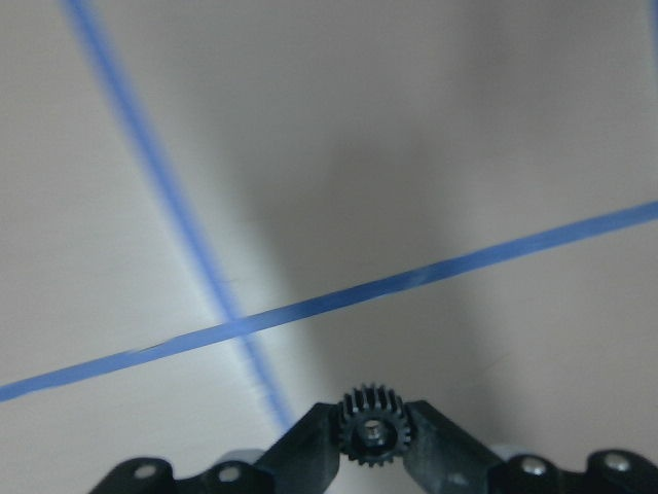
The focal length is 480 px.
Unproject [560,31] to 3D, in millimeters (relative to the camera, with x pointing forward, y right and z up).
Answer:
(203, 98, 93)

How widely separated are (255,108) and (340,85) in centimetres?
3.9

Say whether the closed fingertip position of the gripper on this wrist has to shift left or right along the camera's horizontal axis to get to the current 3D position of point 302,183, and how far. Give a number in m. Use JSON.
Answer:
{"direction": "left", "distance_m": 0.026}

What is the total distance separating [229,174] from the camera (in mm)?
224

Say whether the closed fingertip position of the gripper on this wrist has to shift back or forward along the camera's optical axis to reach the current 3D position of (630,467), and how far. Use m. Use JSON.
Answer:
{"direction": "back", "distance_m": 0.069}

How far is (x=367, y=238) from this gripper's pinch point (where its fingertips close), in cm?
9.7

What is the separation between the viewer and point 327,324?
0.817ft

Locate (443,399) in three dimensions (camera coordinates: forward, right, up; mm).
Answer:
(264, 62, -83)

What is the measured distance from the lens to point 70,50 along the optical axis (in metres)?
0.207

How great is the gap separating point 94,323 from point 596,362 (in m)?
0.268

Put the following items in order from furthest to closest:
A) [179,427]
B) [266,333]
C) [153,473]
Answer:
[179,427] > [266,333] > [153,473]

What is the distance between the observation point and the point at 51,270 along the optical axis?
241 mm

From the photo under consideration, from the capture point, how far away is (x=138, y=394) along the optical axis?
26.4 centimetres

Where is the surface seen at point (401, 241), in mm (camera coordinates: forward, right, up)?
(234, 34, 4)

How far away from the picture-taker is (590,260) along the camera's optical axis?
9.31 inches

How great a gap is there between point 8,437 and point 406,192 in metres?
0.266

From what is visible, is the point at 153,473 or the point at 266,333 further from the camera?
the point at 266,333

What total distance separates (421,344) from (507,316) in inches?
1.83

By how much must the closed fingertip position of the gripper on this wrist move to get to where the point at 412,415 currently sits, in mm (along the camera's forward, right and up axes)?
(-28, 10, 11)

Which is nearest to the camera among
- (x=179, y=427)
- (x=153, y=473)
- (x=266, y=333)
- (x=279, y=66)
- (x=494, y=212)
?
(x=153, y=473)

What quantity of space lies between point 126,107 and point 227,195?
0.192 feet

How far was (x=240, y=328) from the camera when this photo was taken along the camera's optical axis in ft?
0.821

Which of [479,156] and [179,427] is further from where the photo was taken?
[179,427]

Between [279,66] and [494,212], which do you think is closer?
[279,66]

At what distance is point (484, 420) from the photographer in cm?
26.8

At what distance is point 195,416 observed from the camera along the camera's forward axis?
0.268m

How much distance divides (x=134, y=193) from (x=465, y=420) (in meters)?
0.213
